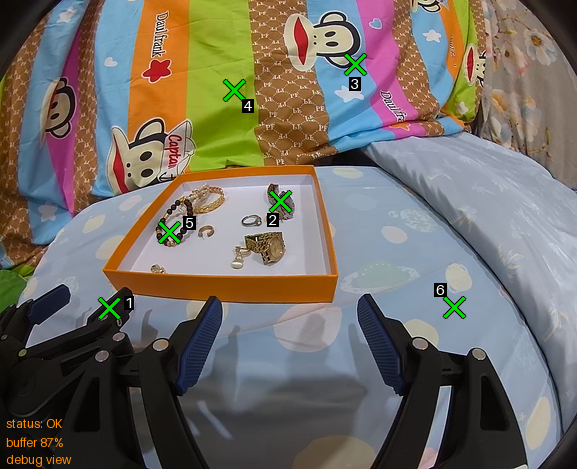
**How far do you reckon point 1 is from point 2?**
Approx. 20.8 centimeters.

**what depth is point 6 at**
Approx. 14.9 centimeters.

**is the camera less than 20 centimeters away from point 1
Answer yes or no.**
Yes.

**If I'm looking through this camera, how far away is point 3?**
Approx. 39.6 centimeters.

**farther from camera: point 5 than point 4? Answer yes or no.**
No.

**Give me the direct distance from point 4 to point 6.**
Approx. 48.9 centimeters.

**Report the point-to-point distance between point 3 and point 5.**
Approx. 54.2 centimeters.

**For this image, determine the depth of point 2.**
Approx. 25.9 centimeters.

